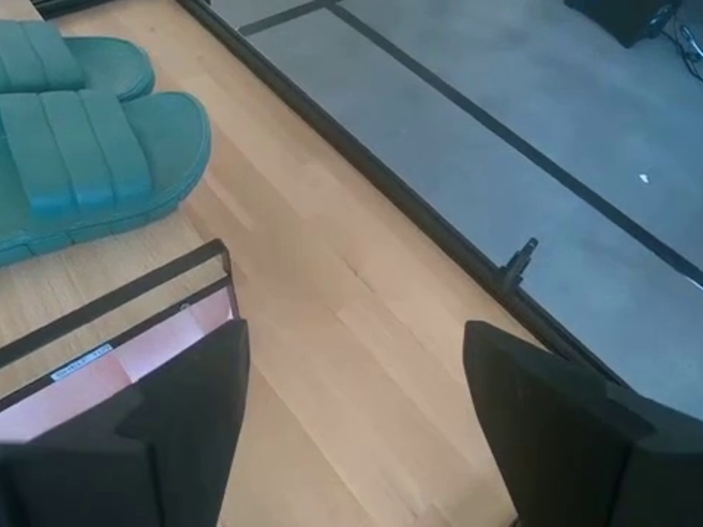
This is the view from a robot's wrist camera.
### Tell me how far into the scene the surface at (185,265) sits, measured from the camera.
28.0 centimetres, roughly.

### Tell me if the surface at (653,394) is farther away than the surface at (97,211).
yes

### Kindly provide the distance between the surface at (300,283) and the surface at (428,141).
Just about 148.0 centimetres.

